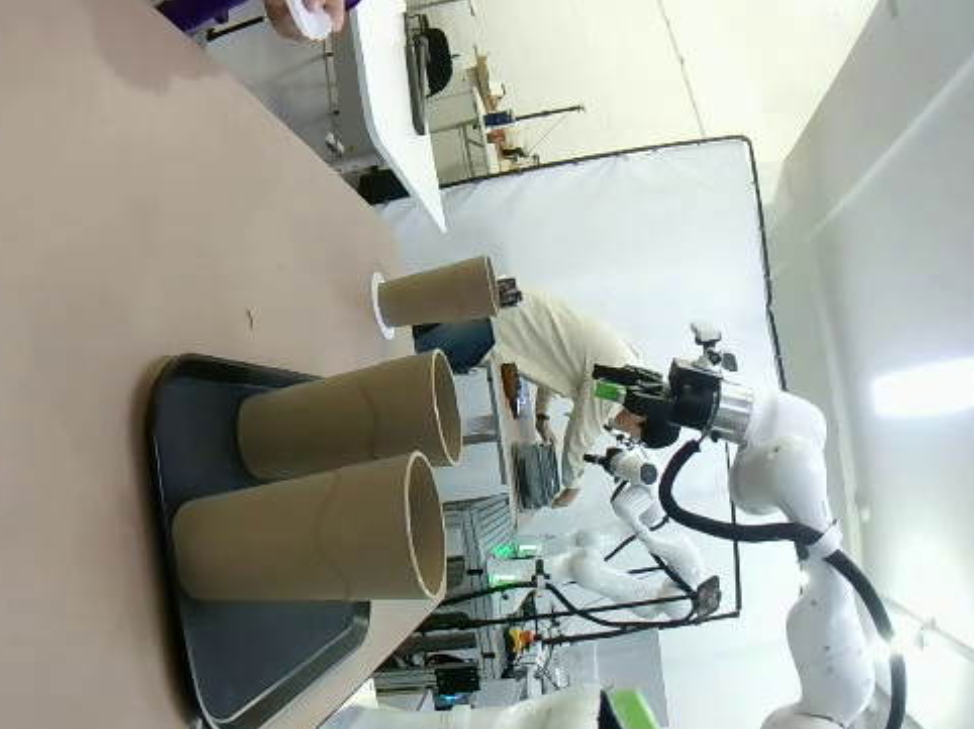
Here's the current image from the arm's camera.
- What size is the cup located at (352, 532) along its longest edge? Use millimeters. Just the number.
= 167
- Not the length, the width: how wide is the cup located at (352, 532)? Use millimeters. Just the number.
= 71
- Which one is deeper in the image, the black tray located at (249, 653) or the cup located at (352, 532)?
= black tray
